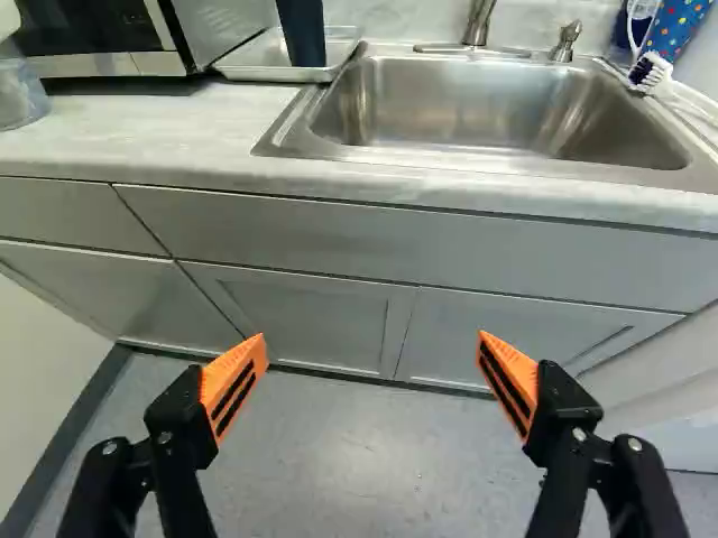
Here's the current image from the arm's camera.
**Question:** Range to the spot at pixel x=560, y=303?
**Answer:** I'd say 17.6 in.

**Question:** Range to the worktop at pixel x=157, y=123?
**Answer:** I'd say 15.4 in.

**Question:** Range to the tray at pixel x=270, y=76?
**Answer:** I'd say 18.5 in.

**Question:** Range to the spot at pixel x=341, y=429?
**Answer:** I'd say 35.3 in.

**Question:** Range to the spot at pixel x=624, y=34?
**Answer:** I'd say 21.5 in.

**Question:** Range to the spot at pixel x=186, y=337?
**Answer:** I'd say 33.6 in.

